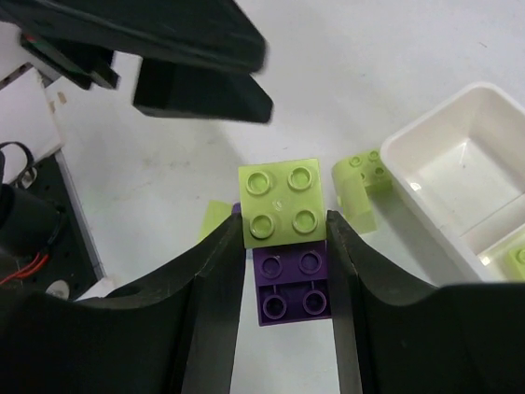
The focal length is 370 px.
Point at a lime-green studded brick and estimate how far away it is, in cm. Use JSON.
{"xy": [281, 193], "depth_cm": 14.0}
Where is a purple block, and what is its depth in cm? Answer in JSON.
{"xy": [301, 262], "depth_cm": 14.6}
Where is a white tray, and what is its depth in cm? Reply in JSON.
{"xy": [490, 179], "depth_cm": 29.0}
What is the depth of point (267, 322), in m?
0.15
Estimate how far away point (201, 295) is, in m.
0.08
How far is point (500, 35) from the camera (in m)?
0.35
